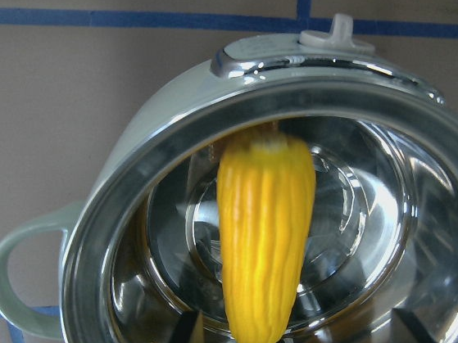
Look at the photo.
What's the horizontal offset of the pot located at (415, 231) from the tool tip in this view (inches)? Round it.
right: 4 in
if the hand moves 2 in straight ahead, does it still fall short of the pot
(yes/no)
yes
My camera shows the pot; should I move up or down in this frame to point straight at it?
up
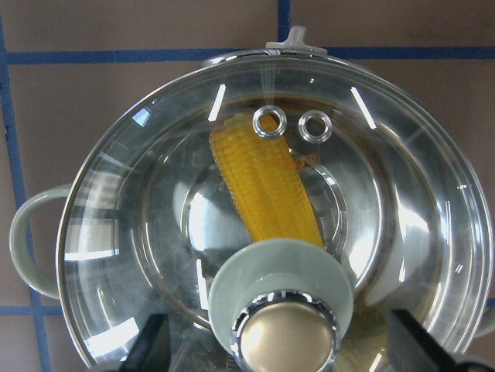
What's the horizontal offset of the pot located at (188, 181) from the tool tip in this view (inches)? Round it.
left: 2 in
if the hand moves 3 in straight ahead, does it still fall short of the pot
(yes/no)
yes
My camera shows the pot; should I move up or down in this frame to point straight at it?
up
